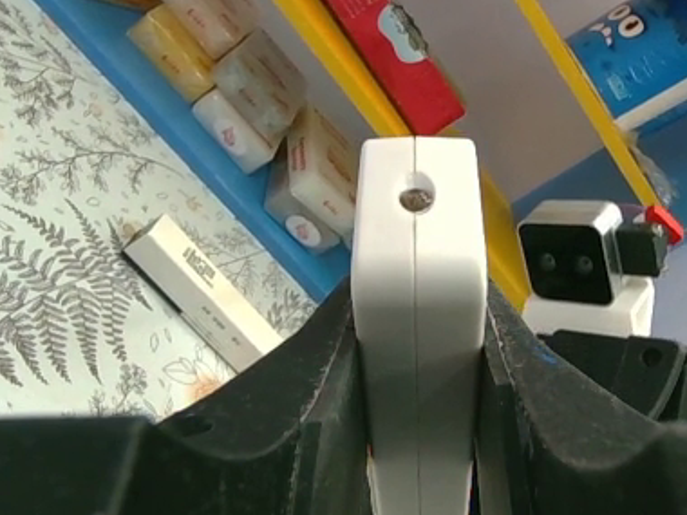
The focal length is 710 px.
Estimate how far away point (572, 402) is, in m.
0.08
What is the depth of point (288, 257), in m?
0.57
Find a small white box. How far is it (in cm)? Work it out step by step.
Location: (161, 252)
Edges: (181, 314), (223, 274)
Span in the image = sqrt((223 - 181)^2 + (314 - 274)^2) = 58 px
Actual span ≈ 3.4 cm
Distance = focal length * actual span / span in the image = 710 * 3.4 / 58 = 41.6 cm
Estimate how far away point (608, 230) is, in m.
0.30
